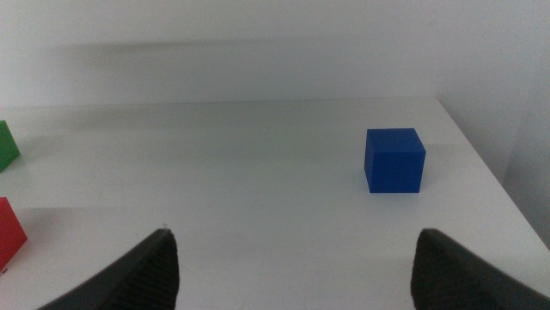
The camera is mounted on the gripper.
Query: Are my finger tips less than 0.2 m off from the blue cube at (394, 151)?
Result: No
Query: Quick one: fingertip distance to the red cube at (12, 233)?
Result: I estimate 13.4 in.
